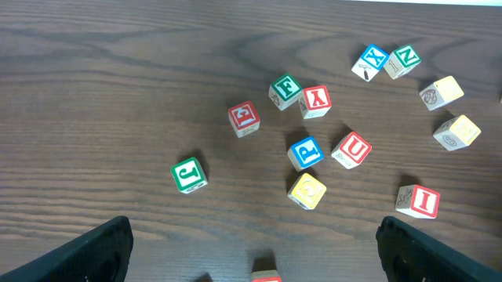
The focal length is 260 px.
**Sideways adjustment for the block at pixel <417, 203>? Tell me briefly.**
Should be 186 mm right.

**What is the distance between the camera and the green-edged cube at pixel <189, 175>? Answer in a sentence.**
It's about 283 mm away.

**Must the jaws be moved left so they line up with the green-edged cube at pixel <189, 175>? Write 1 for yes and 0 for no.**
1

**How far past the fingertips, in the pointing direction, is the block at pixel <417, 203>? Tell me briefly.**
Approx. 154 mm.

